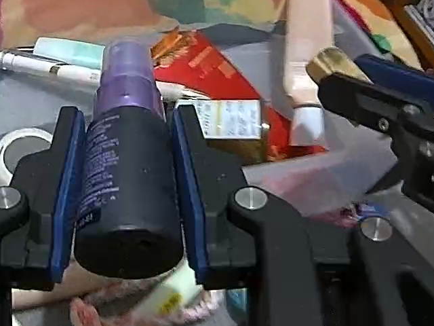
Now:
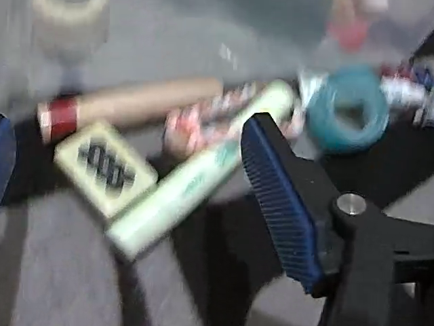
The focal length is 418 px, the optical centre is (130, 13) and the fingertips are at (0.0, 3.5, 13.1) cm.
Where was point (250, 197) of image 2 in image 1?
out of view
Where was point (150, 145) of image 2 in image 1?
[56, 321]
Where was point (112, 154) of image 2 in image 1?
out of view
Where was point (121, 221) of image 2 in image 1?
out of view
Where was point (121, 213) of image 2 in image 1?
out of view
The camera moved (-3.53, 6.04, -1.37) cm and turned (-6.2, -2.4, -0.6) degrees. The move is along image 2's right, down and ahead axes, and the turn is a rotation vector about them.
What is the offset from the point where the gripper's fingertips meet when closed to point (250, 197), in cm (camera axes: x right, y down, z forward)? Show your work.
In image 1: out of view, so can't triangulate
Depth ~ 15.9 cm
Right of the camera ~ 5.1 cm
Down from the camera ~ 7.8 cm
Offset = (right, down, depth) - fingertips = (5.1, 7.8, 15.9) - (0.0, 3.5, 13.1) = (5.1, 4.3, 2.8) cm
Would closing now pinch that exact spot? no
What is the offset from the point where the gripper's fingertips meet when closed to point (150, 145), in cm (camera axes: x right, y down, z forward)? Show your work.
In image 1: (56, 321)
Lens distortion: too large to triangulate
Depth ~ 17.4 cm
Right of the camera ~ 0.9 cm
Down from the camera ~ 5.7 cm
Offset = (right, down, depth) - fingertips = (0.9, 5.7, 17.4) - (0.0, 3.5, 13.1) = (0.9, 2.2, 4.3) cm
Would closing now pinch that exact spot? no
